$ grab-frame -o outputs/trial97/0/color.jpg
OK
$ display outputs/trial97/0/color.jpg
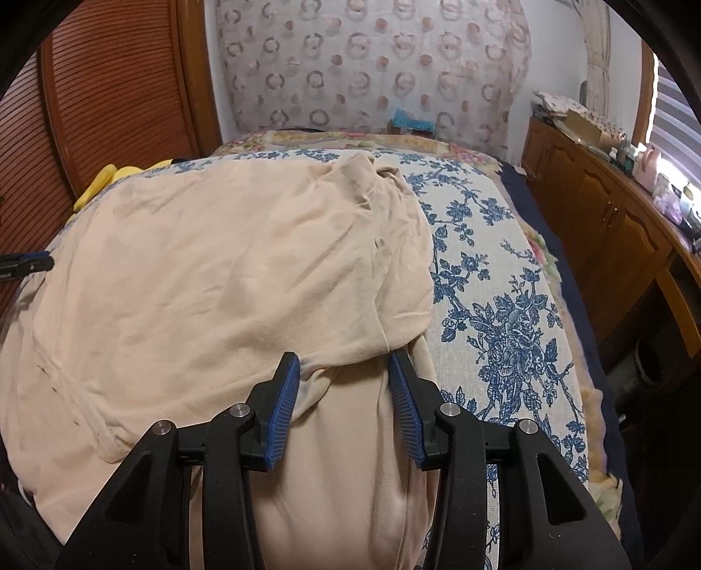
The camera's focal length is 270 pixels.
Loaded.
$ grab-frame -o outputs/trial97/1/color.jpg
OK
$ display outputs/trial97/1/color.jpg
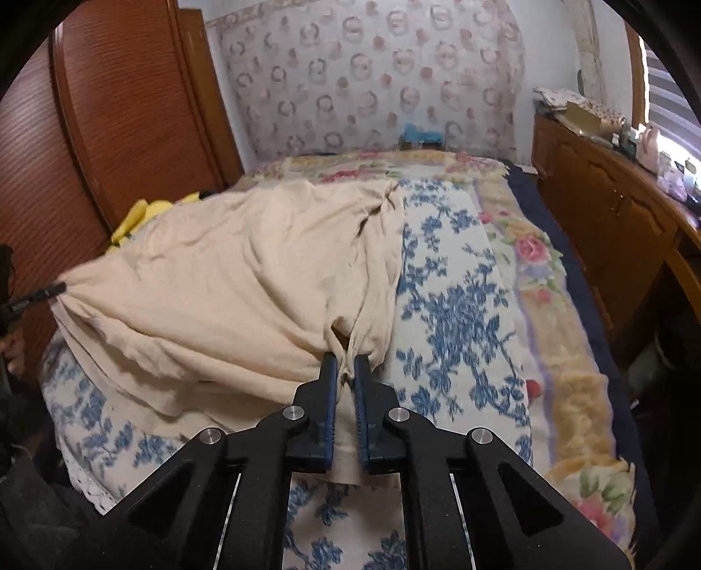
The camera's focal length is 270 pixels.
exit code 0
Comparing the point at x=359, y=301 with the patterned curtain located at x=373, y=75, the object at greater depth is the patterned curtain located at x=373, y=75.
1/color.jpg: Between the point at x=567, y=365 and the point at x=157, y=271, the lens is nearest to the point at x=157, y=271.
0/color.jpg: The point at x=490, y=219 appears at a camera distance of 214 mm.
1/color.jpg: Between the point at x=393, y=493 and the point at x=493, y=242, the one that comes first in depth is the point at x=393, y=493.
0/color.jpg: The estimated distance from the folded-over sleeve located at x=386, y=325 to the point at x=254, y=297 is 68 mm.
